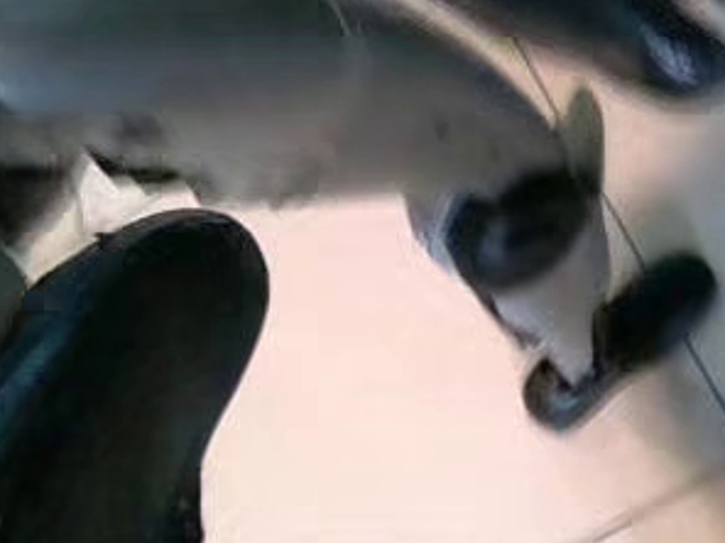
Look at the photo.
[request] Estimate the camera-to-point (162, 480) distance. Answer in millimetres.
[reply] 87
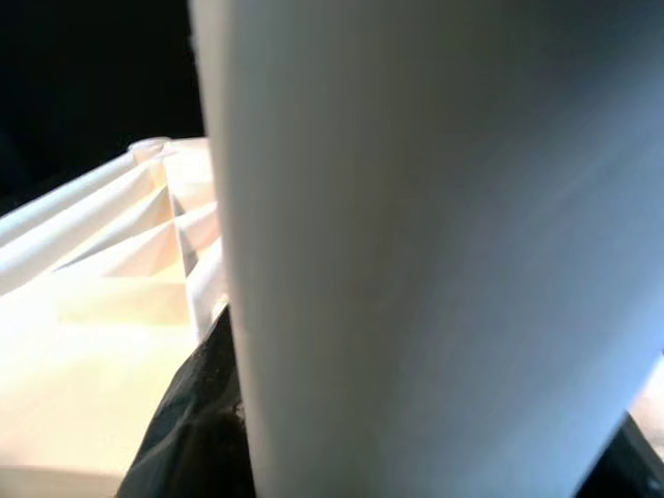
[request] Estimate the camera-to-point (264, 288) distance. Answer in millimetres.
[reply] 65
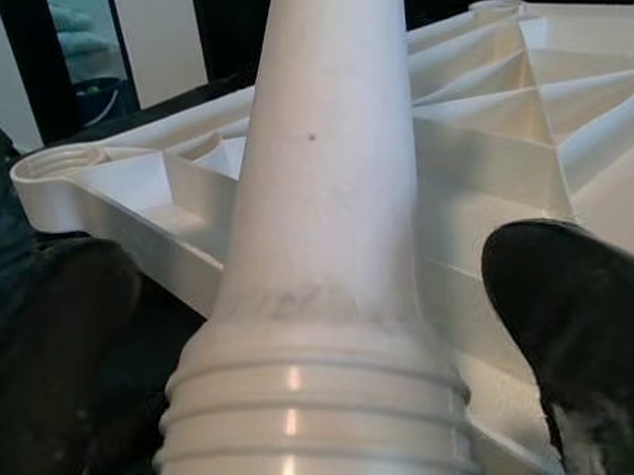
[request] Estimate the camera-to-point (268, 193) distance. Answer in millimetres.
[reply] 108
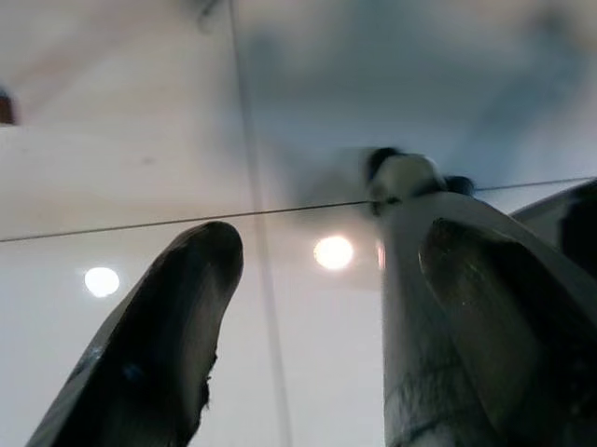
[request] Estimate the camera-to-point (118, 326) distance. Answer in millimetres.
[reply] 63
